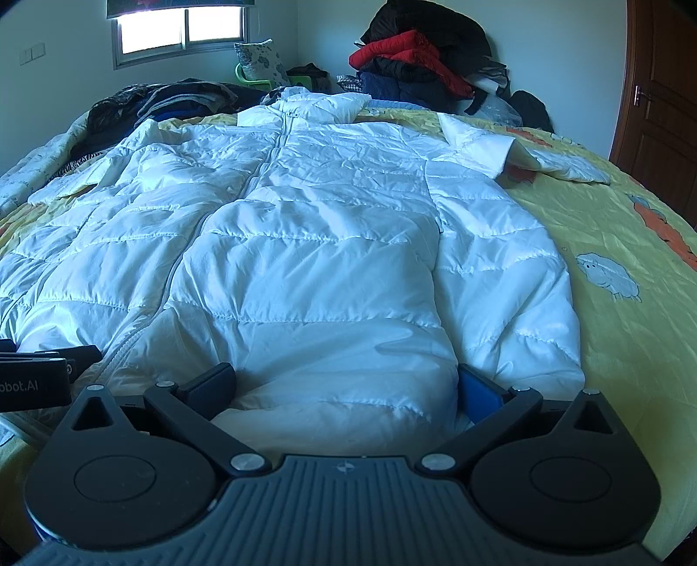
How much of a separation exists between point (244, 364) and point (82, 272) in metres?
0.151

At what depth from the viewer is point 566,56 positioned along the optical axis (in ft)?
4.122

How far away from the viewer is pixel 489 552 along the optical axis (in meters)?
0.033

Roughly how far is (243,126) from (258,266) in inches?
17.10

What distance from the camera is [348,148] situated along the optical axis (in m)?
0.408

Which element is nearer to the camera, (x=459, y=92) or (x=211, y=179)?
(x=211, y=179)

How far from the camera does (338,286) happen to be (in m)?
0.164

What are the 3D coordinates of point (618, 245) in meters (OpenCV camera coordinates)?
(0.299, -0.050, 0.260)

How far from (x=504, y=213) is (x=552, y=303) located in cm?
10.5

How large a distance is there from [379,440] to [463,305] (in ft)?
0.313

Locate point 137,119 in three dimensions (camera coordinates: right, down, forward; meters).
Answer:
(-0.619, -0.513, 0.718)

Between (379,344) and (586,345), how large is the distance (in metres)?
0.143

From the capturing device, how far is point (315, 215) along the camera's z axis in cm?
21.7

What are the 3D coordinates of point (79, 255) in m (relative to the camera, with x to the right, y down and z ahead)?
(-0.212, -0.028, 0.193)

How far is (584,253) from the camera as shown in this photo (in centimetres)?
24.7

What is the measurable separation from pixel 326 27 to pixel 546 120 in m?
1.906

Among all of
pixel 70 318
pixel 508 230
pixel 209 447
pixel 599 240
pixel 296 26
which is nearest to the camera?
pixel 209 447

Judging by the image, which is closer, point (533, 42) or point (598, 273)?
point (598, 273)

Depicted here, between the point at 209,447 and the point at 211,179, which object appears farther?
the point at 211,179

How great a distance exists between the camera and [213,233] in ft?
0.667

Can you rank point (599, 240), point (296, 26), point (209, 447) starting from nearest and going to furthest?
point (209, 447) < point (599, 240) < point (296, 26)

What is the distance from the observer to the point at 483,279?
0.606 ft

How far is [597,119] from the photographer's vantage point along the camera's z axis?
54.16 inches
